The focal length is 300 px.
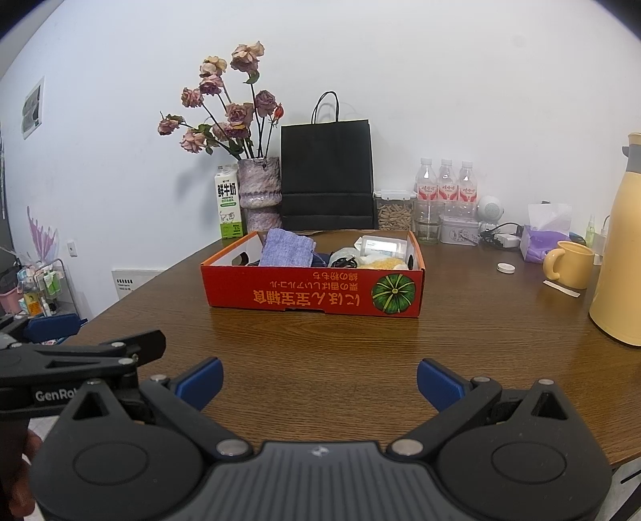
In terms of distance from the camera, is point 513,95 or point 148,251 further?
point 148,251

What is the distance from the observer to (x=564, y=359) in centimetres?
27.6

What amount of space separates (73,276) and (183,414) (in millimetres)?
1987

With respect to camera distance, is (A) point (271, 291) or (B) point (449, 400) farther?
(A) point (271, 291)

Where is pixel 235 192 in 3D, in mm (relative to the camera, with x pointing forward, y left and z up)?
(863, 266, 298)

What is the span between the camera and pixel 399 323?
1.289 ft

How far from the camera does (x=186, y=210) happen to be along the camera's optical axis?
1.028 m

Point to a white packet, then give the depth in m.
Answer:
(381,247), 0.531 m

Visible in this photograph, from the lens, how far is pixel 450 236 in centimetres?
73.7

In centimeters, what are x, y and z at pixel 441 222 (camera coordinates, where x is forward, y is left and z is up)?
(73.6, -31.8, 17.8)

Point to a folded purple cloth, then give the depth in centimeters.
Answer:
(287,253), 49.0 centimeters

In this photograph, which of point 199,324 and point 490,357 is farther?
point 199,324

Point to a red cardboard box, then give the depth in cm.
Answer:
[315, 295], 41.4 cm

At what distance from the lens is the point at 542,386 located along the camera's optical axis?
0.072m

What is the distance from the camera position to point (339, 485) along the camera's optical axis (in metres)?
0.044

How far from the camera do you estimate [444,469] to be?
0.046 metres

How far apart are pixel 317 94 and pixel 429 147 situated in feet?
1.235

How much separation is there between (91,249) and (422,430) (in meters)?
1.728

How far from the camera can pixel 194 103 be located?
0.669 m

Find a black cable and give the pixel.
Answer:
(345, 263)

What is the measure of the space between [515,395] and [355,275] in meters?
0.317
